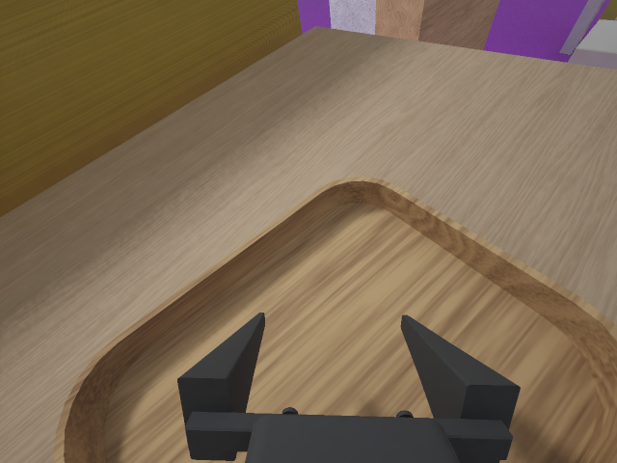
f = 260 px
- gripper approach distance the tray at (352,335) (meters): 0.037
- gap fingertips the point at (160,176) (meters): 0.313
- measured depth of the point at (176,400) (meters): 0.180
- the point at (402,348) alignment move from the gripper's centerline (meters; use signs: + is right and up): [0.050, -0.040]
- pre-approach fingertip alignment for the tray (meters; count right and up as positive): [0.018, -0.038]
